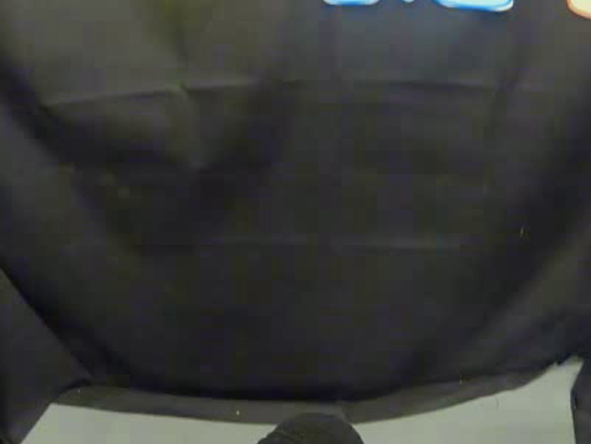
Prompt: depth from camera for the surface at [425, 341]
Answer in a sentence.
Response: The estimated depth of the surface at [425, 341] from the camera is 1114 millimeters.

Prompt: Distance from the surface at [425, 341] to the surface at [137, 441]? Answer in a sentence.
Response: The surface at [137, 441] and the surface at [425, 341] sit about 739 millimeters from each other.

Prompt: Pick the nearer of the surface at [462, 6] and the surface at [428, 137]. Answer in a sentence.
Response: In the depth comparison of the surface at [462, 6] and the surface at [428, 137], the closer one is the surface at [462, 6].

Prompt: How far back from the lens is the surface at [279, 145]? Answer in a sentence.
Response: The surface at [279, 145] has a depth from the camera of 901 millimeters.

Prompt: How much distance separates the camera from the surface at [137, 441]? Answer in a sentence.
Response: The surface at [137, 441] has a depth from the camera of 892 millimeters.

